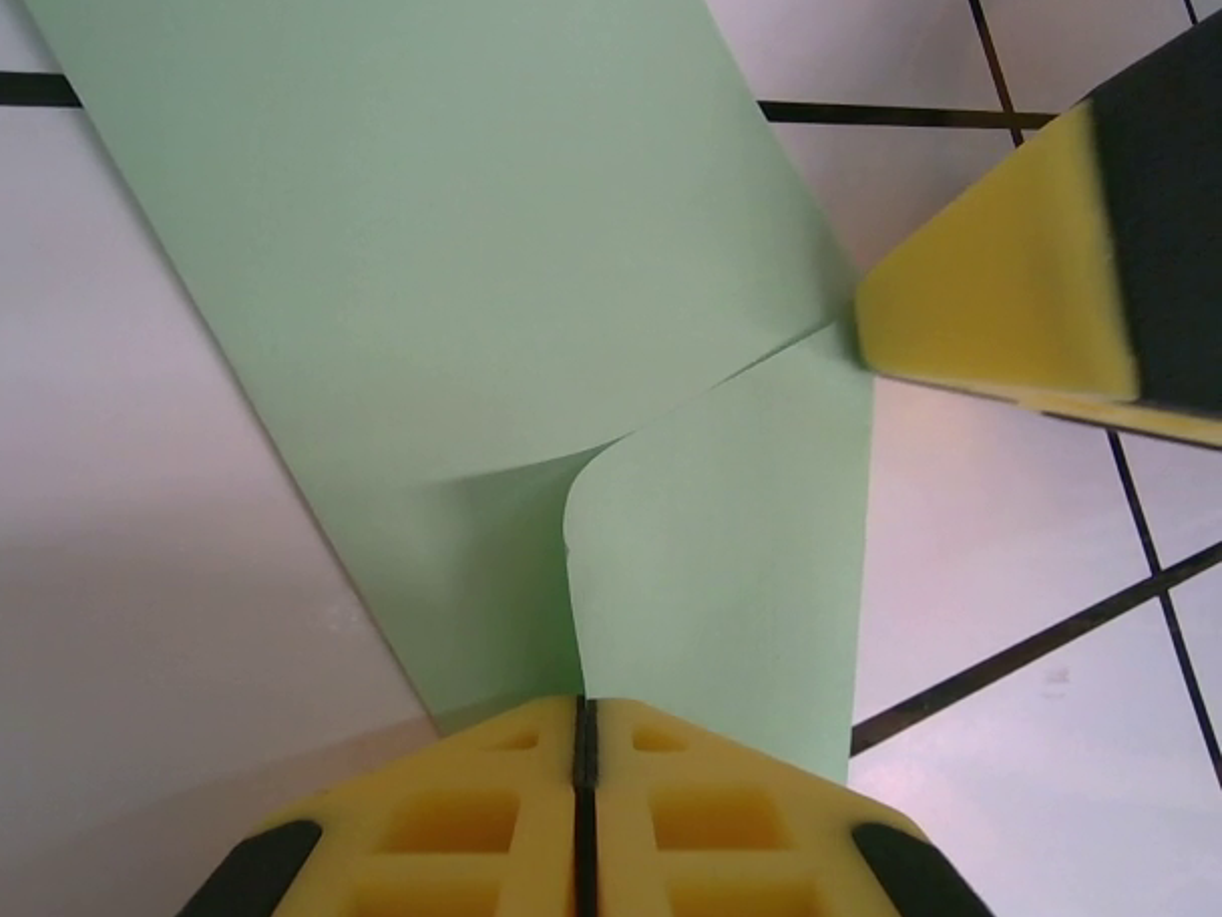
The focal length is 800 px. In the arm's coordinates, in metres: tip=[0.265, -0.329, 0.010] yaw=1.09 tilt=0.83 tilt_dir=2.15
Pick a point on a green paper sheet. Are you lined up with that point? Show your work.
Green paper sheet: pixel (479, 212)
Spot straight below the gripper: (570, 733)
Gap right in the image ~ -0.014 m
Gap up in the image ~ 0.066 m
Image right, in the arm's axes = (cos(yaw), sin(yaw)) = (cos(1.09), sin(1.09)) = (0.462, 0.887)
Image up, in the arm's axes = (-sin(yaw), cos(yaw)) = (-0.887, 0.462)
Move = gap right * image right + gap up * image up = -0.014 * (0.462, 0.887) + 0.066 * (-0.887, 0.462) = (-0.065, 0.018) m
Target = tip + move = (0.265, -0.329) + (-0.065, 0.018) = (0.200, -0.311) m
Distance to move = sqrt((-0.065)**2 + 0.018**2) = 0.067 m
Lined up (within 0.02 m)? 0.067 >= 0.02, so no
